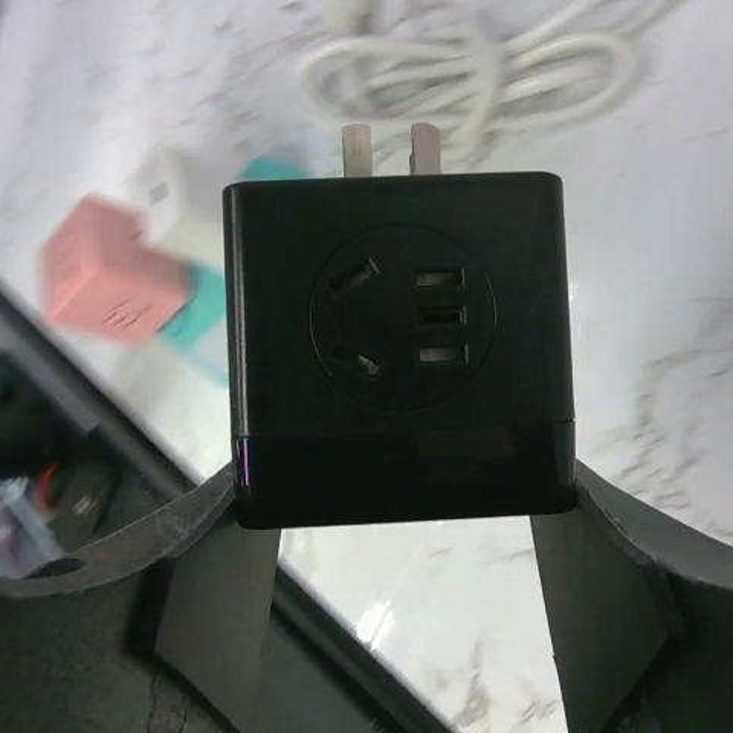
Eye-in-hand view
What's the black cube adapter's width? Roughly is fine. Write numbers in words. fifty-eight millimetres
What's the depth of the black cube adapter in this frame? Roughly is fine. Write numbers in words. one hundred one millimetres
